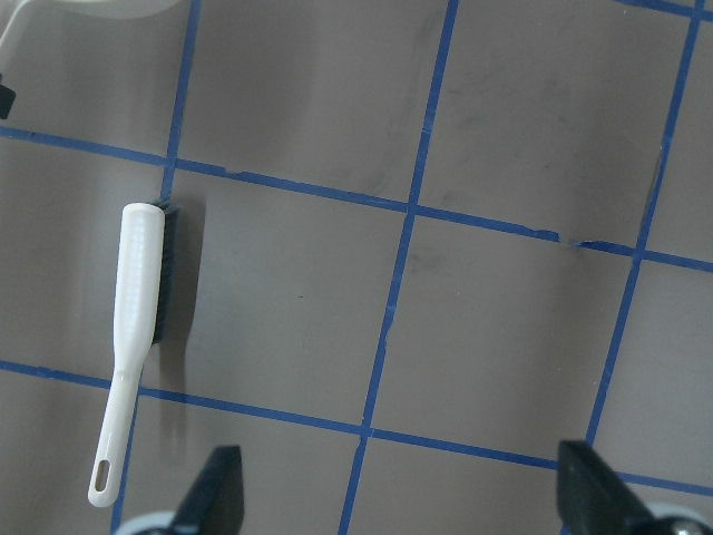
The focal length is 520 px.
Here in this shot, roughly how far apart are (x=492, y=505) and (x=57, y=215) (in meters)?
0.546

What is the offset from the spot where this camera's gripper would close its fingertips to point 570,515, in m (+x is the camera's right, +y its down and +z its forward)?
(0.044, 0.008, -0.024)

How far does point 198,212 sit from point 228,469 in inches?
16.68

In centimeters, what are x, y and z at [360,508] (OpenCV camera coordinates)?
(0.2, 26.0, 55.9)

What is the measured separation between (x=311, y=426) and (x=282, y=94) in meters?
0.341

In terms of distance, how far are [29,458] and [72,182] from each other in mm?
298

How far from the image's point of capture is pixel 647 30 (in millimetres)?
503

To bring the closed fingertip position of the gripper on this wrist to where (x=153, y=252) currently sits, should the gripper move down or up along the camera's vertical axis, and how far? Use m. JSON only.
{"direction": "up", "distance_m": 0.072}

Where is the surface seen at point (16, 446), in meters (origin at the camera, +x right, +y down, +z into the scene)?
(-0.365, 0.190, 0.548)

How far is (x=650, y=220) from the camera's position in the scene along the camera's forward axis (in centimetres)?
52.5

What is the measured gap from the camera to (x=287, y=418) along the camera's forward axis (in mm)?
547

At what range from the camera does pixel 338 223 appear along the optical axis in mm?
523

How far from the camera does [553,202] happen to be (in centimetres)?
52.3

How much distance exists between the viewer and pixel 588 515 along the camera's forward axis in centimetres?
12.5

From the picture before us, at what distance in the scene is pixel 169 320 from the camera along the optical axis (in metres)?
0.534

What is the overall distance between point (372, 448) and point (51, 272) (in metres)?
0.378

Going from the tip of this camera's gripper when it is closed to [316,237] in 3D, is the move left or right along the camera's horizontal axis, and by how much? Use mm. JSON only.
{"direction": "left", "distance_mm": 54}

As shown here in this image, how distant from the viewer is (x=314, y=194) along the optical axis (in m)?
0.520

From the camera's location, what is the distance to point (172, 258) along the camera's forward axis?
52.5 centimetres

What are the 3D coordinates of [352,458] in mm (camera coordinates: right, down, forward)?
(-7, 204, 552)

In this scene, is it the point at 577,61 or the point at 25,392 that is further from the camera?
the point at 25,392

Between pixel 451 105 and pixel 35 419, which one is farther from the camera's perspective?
pixel 35 419

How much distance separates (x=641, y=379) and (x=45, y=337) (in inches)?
24.55

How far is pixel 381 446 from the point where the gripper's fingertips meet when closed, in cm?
41.3
